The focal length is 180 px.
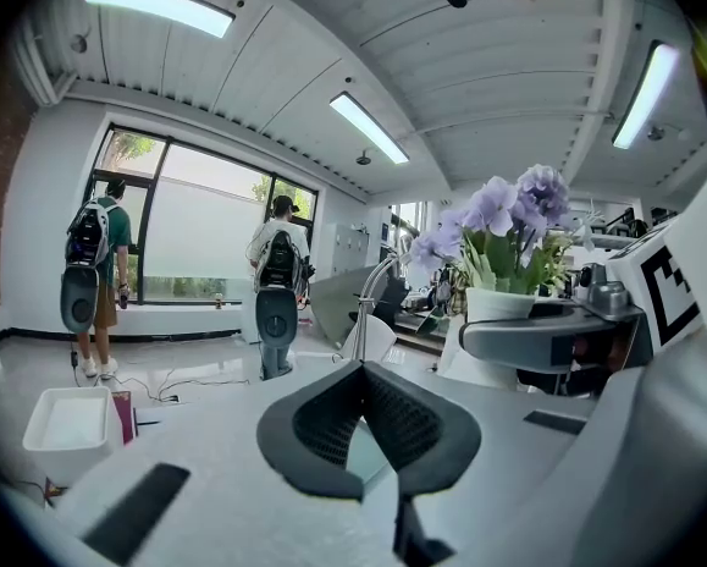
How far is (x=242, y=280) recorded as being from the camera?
2.611 m

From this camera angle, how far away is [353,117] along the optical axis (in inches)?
51.88

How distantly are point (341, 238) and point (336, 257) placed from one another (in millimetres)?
325

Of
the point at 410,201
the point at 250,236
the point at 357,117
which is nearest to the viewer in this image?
the point at 357,117

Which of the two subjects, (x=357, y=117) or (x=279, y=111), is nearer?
(x=357, y=117)

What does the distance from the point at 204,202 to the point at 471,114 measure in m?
3.420

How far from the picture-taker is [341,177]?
3229 millimetres

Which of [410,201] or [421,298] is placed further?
[421,298]

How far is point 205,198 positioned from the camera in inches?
79.49

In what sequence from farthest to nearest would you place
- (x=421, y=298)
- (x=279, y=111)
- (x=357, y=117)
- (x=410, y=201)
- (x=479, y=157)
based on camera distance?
1. (x=421, y=298)
2. (x=410, y=201)
3. (x=479, y=157)
4. (x=279, y=111)
5. (x=357, y=117)

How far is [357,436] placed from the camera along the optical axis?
0.312 metres

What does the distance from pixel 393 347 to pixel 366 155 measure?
9.594 feet

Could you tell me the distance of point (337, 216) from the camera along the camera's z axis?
3.465 meters

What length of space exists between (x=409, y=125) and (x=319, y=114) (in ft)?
3.470

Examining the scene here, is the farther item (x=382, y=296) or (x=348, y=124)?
(x=382, y=296)

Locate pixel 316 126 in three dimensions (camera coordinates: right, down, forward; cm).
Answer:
(-48.5, -197.7, 186.0)

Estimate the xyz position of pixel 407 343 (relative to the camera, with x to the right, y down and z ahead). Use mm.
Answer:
(816, 936, 2704)

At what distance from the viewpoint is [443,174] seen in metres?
2.334

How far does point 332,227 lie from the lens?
294.2cm

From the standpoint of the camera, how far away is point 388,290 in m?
2.947

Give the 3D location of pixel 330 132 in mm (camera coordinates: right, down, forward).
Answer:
(-322, -1962, 1966)

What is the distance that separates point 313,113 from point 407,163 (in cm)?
155.8

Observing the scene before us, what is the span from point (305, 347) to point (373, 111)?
2984 millimetres
